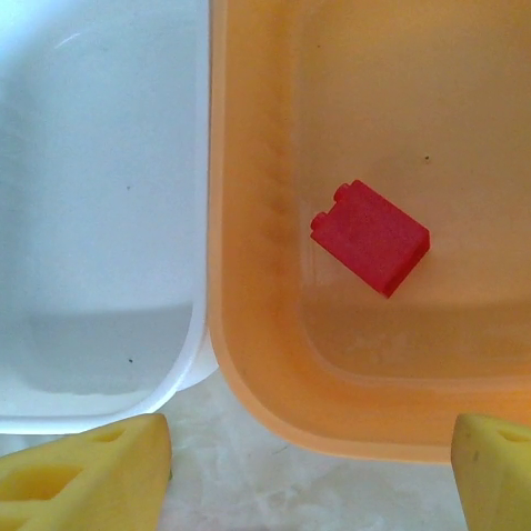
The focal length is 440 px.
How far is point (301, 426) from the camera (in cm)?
14.6
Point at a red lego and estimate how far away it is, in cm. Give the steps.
Location: (364, 230)
Edge pixels: (346, 264), (394, 205)
Size in the image = sqrt((394 - 346)^2 + (264 - 205)^2) = 76 px
Physical size ≈ 3.1 cm
Depth = focal length * physical size / size in the image = 440 * 3.1 / 76 = 17.9 cm
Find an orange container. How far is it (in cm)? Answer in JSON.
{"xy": [527, 321], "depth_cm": 18.8}
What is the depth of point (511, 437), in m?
0.08
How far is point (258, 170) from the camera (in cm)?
19.5
